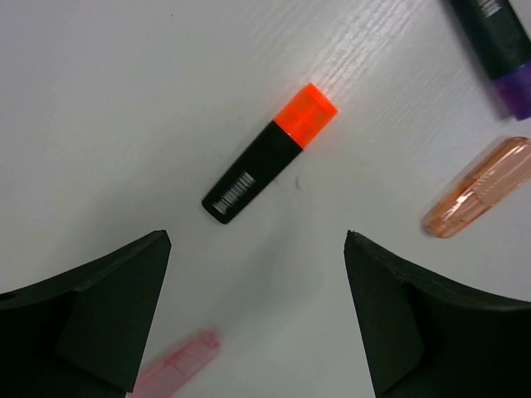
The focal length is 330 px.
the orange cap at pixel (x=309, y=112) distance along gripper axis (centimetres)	8.7
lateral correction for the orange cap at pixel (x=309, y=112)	right
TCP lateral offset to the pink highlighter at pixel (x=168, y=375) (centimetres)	left by 7.2
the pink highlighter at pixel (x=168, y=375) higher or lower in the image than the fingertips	lower
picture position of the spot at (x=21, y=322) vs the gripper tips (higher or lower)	lower
